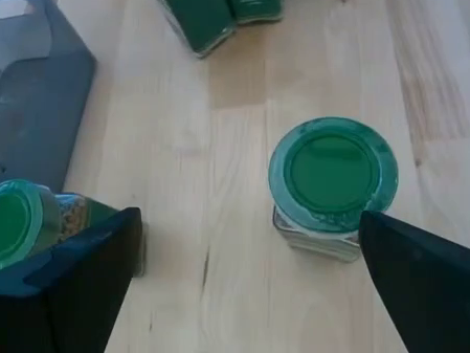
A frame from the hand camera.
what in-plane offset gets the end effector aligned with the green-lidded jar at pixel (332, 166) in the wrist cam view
Translate 3.3 cm right and 1.5 cm up.

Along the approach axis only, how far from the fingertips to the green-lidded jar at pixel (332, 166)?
Still 1.7 cm.

